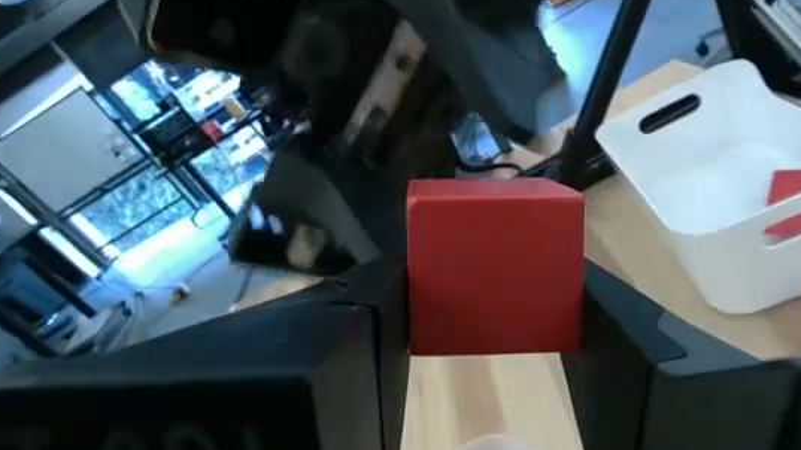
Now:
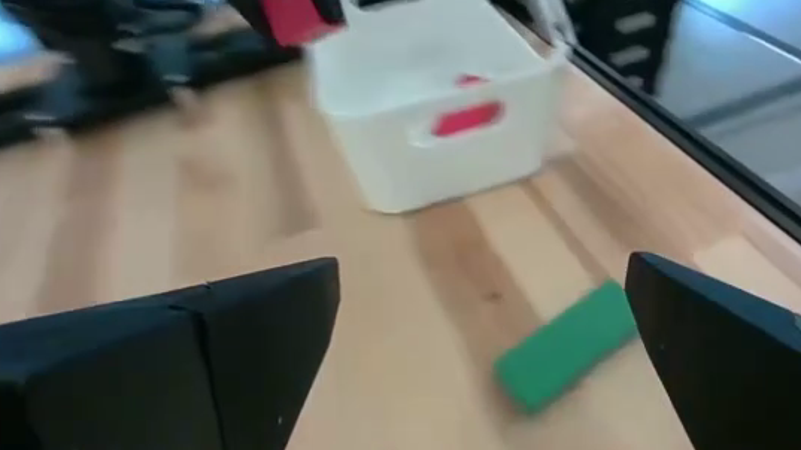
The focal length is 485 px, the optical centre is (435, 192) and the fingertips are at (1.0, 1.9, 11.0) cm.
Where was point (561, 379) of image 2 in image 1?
out of view
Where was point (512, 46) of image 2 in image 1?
out of view
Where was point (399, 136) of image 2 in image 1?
[751, 242]
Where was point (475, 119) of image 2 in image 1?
out of view
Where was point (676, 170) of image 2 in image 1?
out of view
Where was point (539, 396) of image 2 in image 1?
out of view
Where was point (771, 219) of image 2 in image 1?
out of view
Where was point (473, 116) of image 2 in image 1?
out of view
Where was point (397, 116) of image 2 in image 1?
[750, 225]
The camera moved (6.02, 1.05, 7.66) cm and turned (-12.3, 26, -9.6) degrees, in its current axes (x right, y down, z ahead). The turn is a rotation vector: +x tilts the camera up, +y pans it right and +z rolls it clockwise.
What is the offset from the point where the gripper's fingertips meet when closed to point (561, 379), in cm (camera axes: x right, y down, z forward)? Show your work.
Same point in image 1: out of view, so can't triangulate
Estimated depth ~ 20.4 cm
Right of the camera = (x - centre x) * depth / focal length = (561 - 435) * 20.4 / 485 = 5.3 cm
Down from the camera = (y - centre y) * depth / focal length = (379 - 192) * 20.4 / 485 = 7.9 cm
Offset = (right, down, depth) - fingertips = (5.3, 7.9, 20.4) - (1.0, 1.9, 11.0) = (4.3, 6.0, 9.4) cm
If I closed now, would that point be between the fingertips? no
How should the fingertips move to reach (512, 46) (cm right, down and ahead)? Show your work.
Same point in image 1: out of view, so can't triangulate
Estimated depth ~ 33.3 cm
Right of the camera = (x - centre x) * depth / focal length = (512 - 435) * 33.3 / 485 = 5.3 cm
Down from the camera = (y - centre y) * depth / focal length = (46 - 192) * 33.3 / 485 = -10.0 cm
Offset = (right, down, depth) - fingertips = (5.3, -10.0, 33.3) - (1.0, 1.9, 11.0) = (4.3, -11.9, 22.3) cm
If I closed now, would that point be between the fingertips? no
